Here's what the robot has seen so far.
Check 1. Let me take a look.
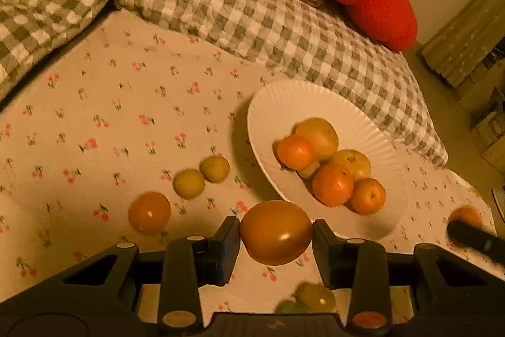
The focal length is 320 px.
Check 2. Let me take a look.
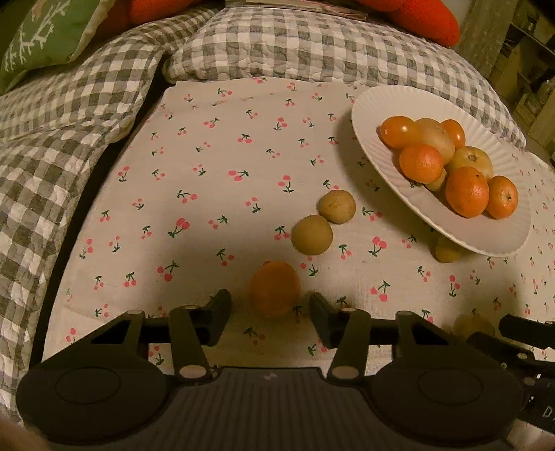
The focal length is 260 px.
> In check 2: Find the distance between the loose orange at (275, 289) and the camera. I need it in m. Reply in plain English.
Estimated at 0.142 m.
